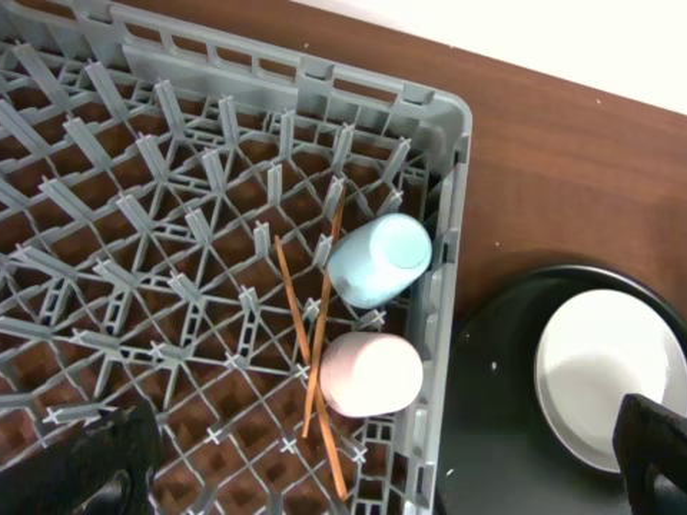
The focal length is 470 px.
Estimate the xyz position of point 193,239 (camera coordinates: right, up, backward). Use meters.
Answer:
(-0.137, 0.017, -0.447)

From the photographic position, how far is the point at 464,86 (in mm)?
556

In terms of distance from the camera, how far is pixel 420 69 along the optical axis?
0.553m

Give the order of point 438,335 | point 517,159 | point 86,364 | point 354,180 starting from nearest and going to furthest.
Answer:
1. point 438,335
2. point 86,364
3. point 354,180
4. point 517,159

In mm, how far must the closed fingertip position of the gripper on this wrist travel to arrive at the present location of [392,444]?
354

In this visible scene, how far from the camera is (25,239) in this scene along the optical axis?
1.429 ft

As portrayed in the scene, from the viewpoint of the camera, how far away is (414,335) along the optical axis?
0.430 m

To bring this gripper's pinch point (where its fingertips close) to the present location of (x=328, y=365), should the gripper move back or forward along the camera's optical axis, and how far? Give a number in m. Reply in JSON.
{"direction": "forward", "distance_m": 0.299}

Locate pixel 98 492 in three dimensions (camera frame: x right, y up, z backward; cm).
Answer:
(-4.1, -4.0, -8.2)

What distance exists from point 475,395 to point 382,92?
1.062 ft

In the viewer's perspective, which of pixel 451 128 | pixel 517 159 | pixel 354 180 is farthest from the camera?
pixel 517 159

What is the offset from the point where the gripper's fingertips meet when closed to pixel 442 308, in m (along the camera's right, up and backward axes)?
(0.074, -0.008, -0.282)

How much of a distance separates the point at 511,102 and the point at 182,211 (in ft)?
1.327

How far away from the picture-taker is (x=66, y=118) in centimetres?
46.9

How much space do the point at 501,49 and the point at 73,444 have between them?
609 mm

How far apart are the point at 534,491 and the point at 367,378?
0.797ft

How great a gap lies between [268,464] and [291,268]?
0.176 metres

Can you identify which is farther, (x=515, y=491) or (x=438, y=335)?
(x=515, y=491)

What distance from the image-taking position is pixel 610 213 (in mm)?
540

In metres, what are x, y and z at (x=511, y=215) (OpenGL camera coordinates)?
(0.195, 0.049, -0.521)

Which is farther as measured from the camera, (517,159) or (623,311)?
(517,159)

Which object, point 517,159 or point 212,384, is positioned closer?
point 212,384

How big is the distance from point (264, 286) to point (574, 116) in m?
0.442

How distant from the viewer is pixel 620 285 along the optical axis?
0.499m

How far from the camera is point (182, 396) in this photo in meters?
0.416

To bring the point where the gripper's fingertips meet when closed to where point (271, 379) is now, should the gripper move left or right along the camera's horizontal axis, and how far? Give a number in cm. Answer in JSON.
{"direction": "left", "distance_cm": 7.3}

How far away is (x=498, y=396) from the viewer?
46.2cm
